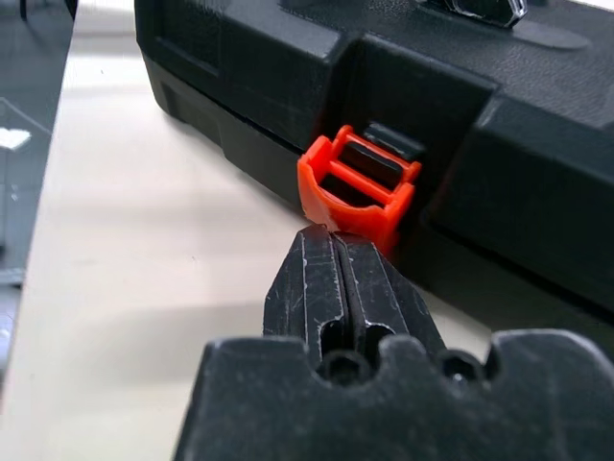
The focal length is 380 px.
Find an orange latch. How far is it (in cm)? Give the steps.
Pixel: (355, 186)
Opposite edges: (300, 157), (405, 212)
Size in the image = √((405 − 300)² + (212 − 157)²) = 119 px
Physical size ≈ 3.0 cm
Depth = focal length × physical size / size in the image = 380 × 3.0 / 119 = 9.6 cm
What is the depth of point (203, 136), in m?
0.162
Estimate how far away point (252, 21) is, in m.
0.099
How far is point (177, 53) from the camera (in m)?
0.123
